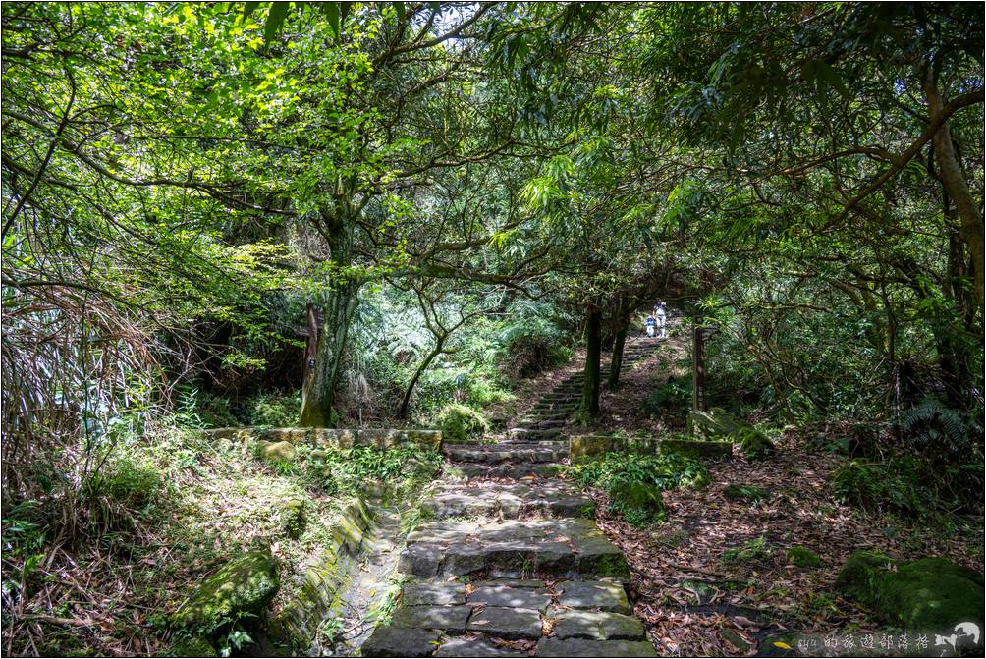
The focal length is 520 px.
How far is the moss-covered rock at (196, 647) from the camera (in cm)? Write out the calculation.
Edges: (171, 650), (216, 650)
Actual size ≈ 22.7 cm
Apparent size = 216 − 171 = 45 px
Depth = focal length × actual size ÷ apparent size = 520 × 22.7 ÷ 45 = 262.3 cm
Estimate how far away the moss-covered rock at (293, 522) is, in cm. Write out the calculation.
Edges: (297, 500), (293, 540)
Actual size ≈ 31.7 cm
Apparent size = √((297 − 293)² + (540 − 500)²) = 40 px
Depth = focal length × actual size ÷ apparent size = 520 × 31.7 ÷ 40 = 412.1 cm
